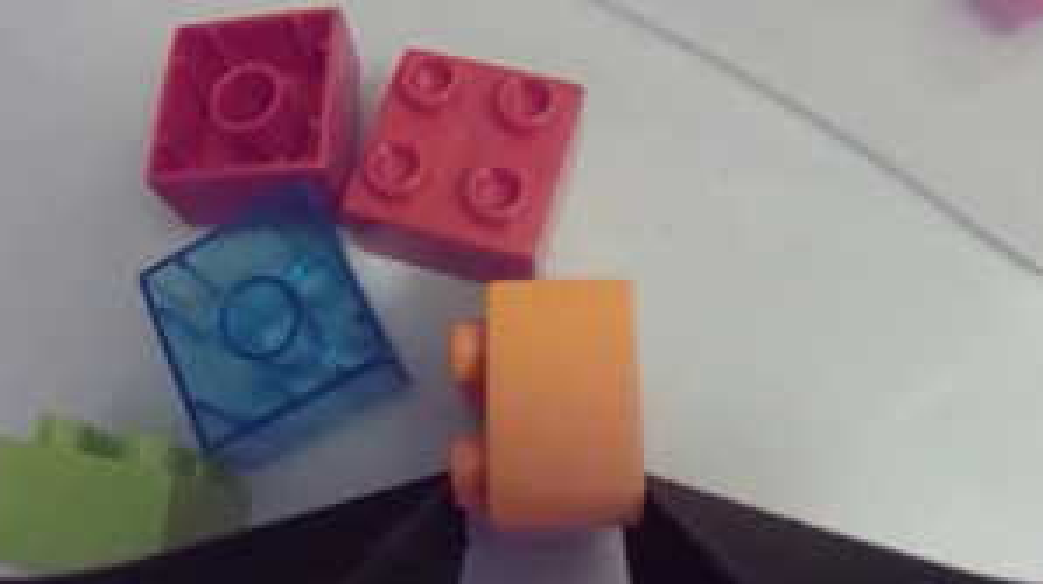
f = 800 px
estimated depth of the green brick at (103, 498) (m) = 0.093
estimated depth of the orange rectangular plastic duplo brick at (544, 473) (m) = 0.095
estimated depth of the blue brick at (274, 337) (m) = 0.113
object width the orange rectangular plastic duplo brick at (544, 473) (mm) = 20
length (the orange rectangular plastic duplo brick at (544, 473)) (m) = 0.031
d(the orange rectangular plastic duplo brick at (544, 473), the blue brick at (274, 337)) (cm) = 4.6
